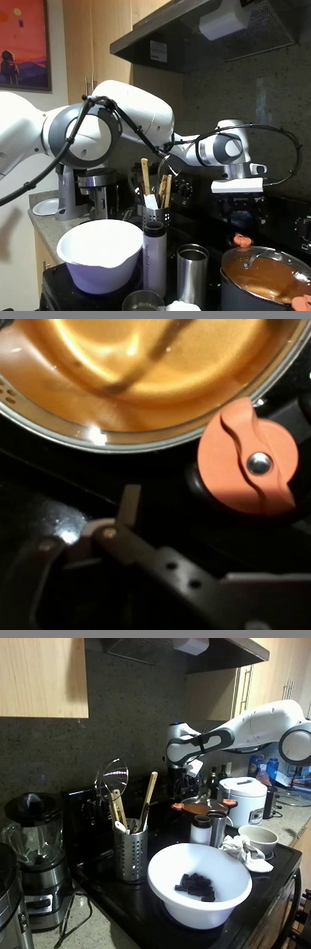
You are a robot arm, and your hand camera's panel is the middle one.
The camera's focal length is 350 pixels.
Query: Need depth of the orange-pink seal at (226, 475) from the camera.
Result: Roughly 7 in.
